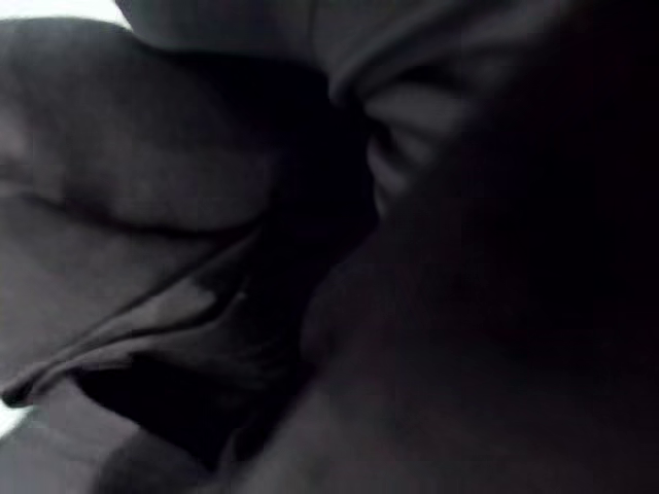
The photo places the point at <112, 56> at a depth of 8.6 cm.
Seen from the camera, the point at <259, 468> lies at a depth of 7.9 cm.
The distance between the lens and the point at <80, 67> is 8.3 cm.
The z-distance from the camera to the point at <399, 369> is 8.5 cm.
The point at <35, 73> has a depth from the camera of 7.7 cm.
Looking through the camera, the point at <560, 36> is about 8.5 cm away.
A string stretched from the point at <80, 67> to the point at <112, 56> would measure 0.8 cm.
